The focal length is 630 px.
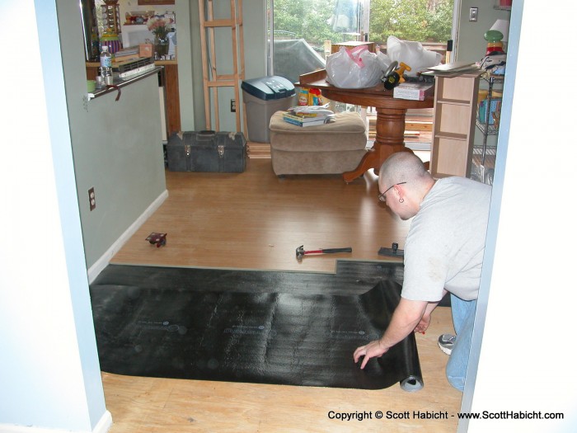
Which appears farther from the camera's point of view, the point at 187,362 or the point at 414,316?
the point at 187,362

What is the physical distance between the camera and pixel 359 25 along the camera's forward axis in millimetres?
6480

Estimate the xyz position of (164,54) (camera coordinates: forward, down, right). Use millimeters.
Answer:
(6363, -1631, -1253)

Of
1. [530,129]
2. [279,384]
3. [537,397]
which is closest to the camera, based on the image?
[530,129]

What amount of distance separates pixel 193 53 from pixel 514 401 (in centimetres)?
493

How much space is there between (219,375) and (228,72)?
458 centimetres

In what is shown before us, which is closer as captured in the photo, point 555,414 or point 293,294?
point 555,414

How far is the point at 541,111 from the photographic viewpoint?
1.73 meters

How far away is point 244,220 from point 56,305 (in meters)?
2.54

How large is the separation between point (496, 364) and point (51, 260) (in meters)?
1.50

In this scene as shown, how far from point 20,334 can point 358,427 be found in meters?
1.30

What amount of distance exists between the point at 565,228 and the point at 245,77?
17.3 ft

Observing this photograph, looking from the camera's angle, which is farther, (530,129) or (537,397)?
(537,397)

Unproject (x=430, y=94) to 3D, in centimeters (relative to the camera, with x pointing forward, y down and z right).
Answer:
(480, -93, 108)

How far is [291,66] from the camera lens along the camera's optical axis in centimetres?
683

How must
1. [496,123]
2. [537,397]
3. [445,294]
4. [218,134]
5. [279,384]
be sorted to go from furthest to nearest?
[218,134], [496,123], [445,294], [279,384], [537,397]

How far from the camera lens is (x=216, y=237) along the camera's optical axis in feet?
14.1

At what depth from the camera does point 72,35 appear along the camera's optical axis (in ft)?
11.0

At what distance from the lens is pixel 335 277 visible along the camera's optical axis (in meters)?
3.69

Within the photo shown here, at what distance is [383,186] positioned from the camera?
8.06ft

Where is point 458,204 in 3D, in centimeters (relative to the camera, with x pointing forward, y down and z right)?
(235, -4, 63)

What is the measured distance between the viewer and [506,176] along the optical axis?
183 centimetres

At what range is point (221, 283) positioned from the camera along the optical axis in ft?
11.8
